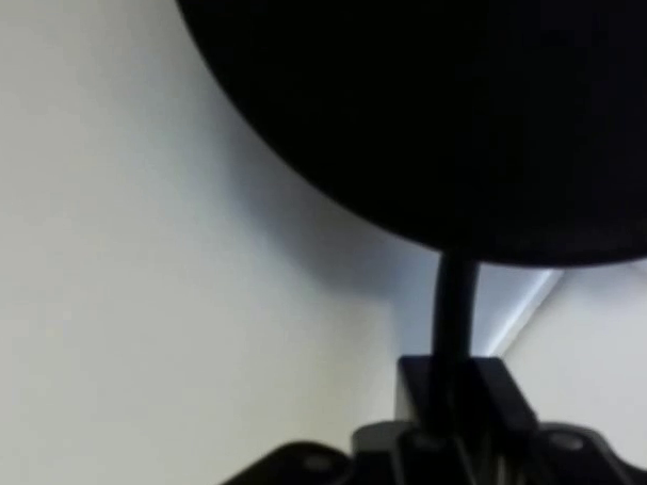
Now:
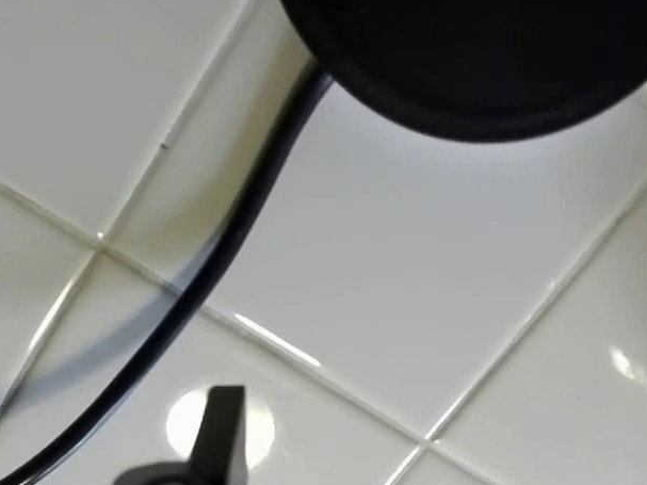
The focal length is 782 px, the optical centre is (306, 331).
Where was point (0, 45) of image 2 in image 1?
[115, 450]
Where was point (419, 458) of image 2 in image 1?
out of view
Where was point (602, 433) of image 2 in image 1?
out of view
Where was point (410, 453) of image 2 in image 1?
out of view
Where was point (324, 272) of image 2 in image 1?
out of view
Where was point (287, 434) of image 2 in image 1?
out of view
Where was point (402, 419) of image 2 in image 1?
out of view
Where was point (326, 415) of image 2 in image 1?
out of view
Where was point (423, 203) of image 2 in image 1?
out of view
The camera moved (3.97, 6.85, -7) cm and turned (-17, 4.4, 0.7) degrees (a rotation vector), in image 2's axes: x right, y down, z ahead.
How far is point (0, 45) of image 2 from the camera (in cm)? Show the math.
In image 1: (115, 450)
Lens distortion: small
With the camera's turn undone = (115, 450) rotated by (17, -4.4, -0.7) degrees = (50, 219)
Disparity in y = 219 - 45 = 174 px
Pixels from centre = 219 - 331 = -112 px
Depth = (focal length * move down - pixels from centre * move ahead) / disparity = (782 * 6.85 - (-112) * (-7)) / 174 = (5356.7 - 784) / 174 = 4572.7 / 174 = 26.3 cm
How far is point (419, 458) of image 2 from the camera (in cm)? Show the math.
In image 1: out of view, so can't triangulate
Estimated depth: about 32.8 cm
